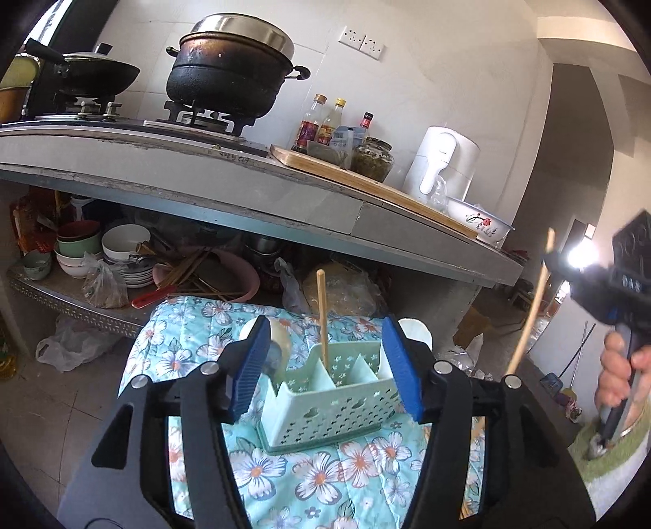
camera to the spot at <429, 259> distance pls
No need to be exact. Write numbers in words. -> four hundred fifty-one millimetres
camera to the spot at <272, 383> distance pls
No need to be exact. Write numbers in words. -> two hundred thirty-two millimetres
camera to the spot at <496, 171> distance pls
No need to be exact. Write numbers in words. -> one thousand ninety-one millimetres
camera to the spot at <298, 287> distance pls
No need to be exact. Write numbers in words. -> six hundred sixty-two millimetres
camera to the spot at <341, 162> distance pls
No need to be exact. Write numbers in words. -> six hundred sixty-four millimetres
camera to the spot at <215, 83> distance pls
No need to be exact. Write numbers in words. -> three hundred fifty millimetres
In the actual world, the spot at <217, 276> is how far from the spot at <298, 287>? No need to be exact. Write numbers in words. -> two hundred fifteen millimetres
